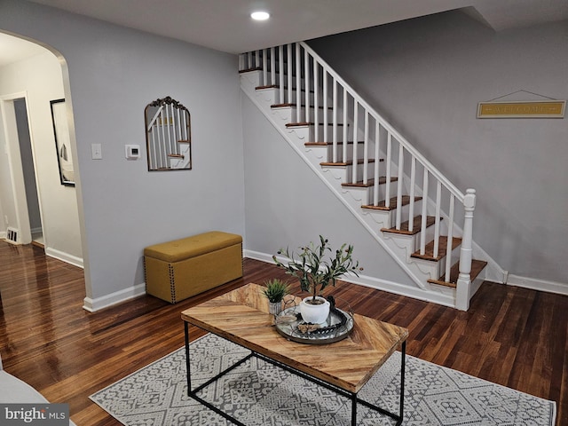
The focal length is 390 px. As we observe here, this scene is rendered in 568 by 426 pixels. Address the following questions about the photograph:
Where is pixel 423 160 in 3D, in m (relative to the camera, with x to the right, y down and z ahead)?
(1.17, -0.44, 3.23)

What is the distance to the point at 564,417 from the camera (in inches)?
76.7

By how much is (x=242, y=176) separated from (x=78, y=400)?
9.54ft

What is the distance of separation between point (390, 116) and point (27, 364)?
154 inches

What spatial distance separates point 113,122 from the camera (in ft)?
10.6

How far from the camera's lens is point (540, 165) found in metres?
3.49

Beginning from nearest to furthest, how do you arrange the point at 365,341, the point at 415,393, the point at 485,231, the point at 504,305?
the point at 365,341, the point at 415,393, the point at 504,305, the point at 485,231

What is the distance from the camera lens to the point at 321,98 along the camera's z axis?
4676 mm

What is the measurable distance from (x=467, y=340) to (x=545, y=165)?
1.86 m

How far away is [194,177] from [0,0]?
202 cm

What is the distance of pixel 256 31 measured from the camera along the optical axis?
3.35 meters

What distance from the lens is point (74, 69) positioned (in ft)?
9.62

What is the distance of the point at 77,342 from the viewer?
2705mm

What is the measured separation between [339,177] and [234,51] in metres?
1.76

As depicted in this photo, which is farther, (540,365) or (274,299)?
(540,365)

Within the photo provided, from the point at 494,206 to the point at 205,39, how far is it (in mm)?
3198

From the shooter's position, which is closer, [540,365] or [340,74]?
[540,365]

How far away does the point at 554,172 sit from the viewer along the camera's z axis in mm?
3434

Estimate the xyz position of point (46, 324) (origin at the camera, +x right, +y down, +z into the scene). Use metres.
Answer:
(-1.83, 0.86, 2.97)

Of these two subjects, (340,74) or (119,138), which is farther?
(340,74)

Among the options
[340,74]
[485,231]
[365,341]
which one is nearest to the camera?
[365,341]

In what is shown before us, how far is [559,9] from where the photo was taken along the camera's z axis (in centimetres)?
293

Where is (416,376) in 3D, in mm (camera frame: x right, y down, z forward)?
(784, 967, 2279)
